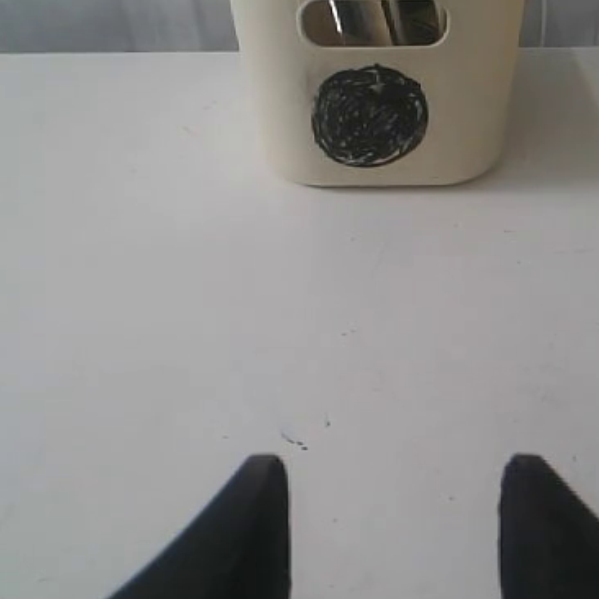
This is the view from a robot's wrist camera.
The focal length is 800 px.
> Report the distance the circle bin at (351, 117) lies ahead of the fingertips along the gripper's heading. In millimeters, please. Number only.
365
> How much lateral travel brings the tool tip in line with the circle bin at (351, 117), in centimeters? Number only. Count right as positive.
-2.1
